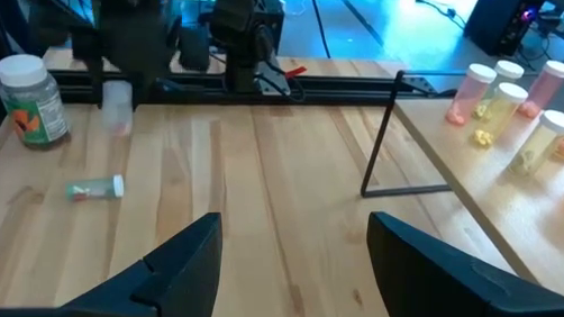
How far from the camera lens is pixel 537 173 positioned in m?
0.357

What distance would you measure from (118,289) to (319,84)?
654 mm

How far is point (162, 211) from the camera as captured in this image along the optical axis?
0.437m

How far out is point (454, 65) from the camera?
2.830 m

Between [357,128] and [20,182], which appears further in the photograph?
[357,128]

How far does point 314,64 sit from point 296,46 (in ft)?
6.674

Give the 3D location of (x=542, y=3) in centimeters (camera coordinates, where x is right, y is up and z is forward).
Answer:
(203.4, 120.7, 292.3)

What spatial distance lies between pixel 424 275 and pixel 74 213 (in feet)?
1.436

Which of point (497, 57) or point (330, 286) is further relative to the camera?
point (497, 57)

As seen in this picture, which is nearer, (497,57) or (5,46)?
(5,46)

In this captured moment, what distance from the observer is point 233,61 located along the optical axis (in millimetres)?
602

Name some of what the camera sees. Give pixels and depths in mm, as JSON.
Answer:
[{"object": "vial", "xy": [115, 102], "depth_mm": 419}]

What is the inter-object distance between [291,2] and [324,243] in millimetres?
3352

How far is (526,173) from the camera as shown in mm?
347

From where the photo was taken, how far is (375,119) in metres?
0.655

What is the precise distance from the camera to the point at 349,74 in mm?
764

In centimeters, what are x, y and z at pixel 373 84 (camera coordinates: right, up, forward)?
(17.6, 14.2, 71.2)

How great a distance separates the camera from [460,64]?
2845 mm
